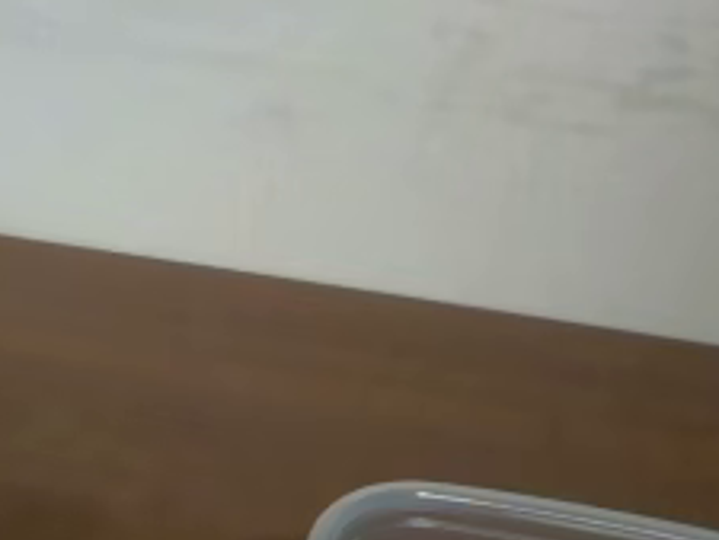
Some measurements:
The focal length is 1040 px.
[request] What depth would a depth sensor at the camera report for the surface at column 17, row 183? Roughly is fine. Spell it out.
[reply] Sixty-two centimetres
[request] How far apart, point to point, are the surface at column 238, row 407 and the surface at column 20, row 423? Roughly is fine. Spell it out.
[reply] Ten centimetres
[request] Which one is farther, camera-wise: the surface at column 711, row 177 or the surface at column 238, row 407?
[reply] The surface at column 711, row 177
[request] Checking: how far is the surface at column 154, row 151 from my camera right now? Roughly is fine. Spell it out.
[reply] Sixty-one centimetres
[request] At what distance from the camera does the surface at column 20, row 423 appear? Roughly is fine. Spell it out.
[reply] Forty-five centimetres
